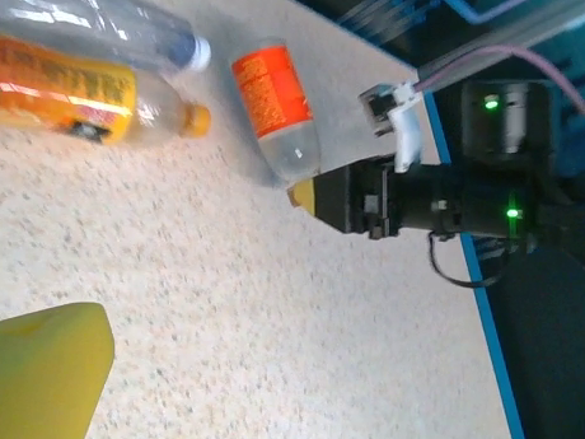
Input: True or false: from the camera, it is false that the held bottle at (x=275, y=106) is left of the orange drink bottle at (x=43, y=87)?
a. false b. true
Output: b
Input: An instruction says 'move ___ from the held bottle at (x=275, y=106) to reach the orange drink bottle at (x=43, y=87)' in the camera's view. Which word would make it wrong, right or left?
a. right b. left
Output: a
